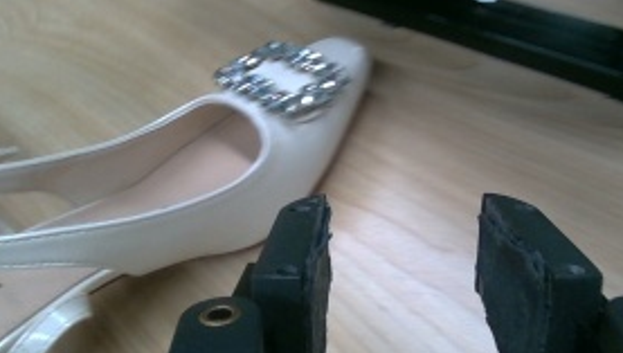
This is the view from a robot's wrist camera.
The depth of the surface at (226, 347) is sixty-four millimetres.
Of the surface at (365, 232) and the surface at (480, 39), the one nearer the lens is the surface at (365, 232).
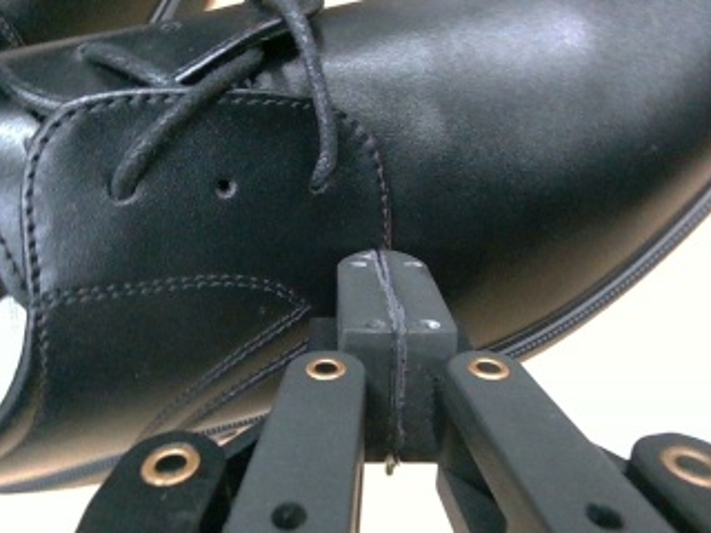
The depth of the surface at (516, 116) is one hundred eight millimetres.
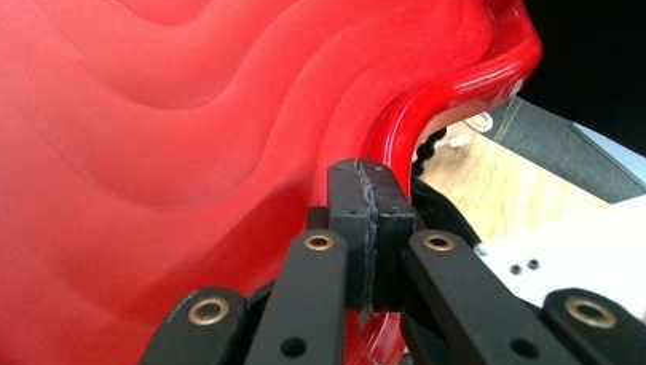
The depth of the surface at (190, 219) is one hundred twenty-two millimetres.
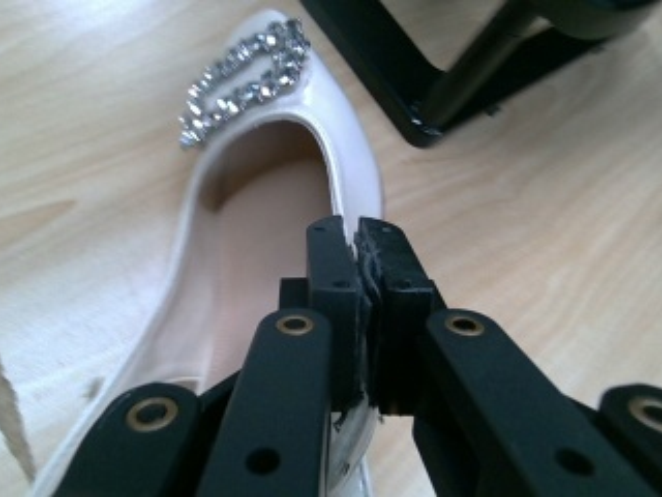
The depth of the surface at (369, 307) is eighty-eight millimetres.
